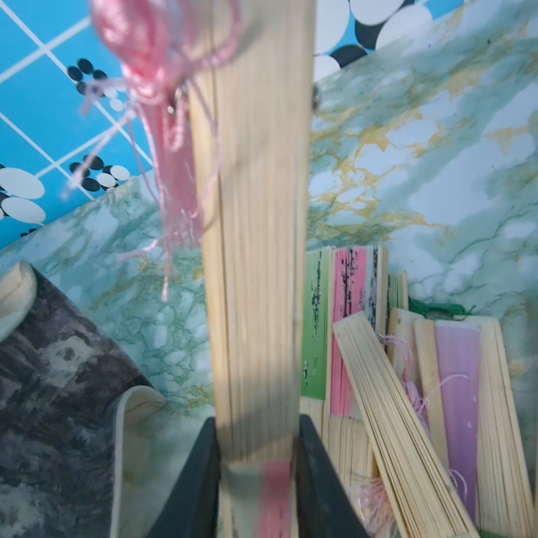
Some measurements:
Does nudging the pink tassel toward the right edge of the picture mean closing in on the pale bamboo folding fan sideways?
Answer:
Yes.
Reading the image from left to right, which do you come to first, the pale bamboo folding fan or the pink tassel?
Answer:
The pink tassel.
If the picture were mirrored top-to-bottom, would the pale bamboo folding fan then sit nearer the top edge than the pink tassel?
Answer:
Yes.
